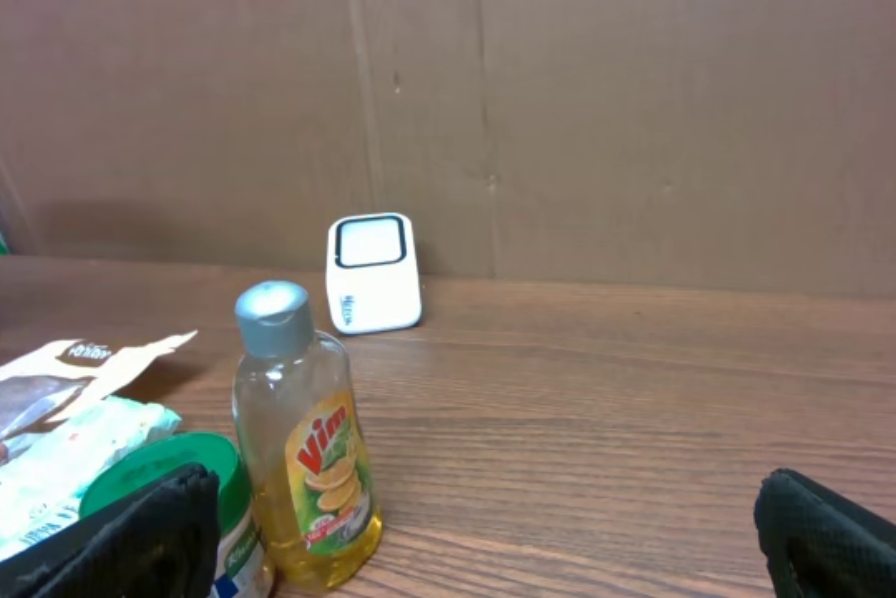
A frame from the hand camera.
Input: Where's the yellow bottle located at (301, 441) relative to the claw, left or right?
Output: Left, I think.
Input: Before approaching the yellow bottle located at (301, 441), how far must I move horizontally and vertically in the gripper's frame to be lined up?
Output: Shift 3.7in to the left and 3.6in down.
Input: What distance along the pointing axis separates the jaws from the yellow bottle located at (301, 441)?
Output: 4.9in in the pointing direction.
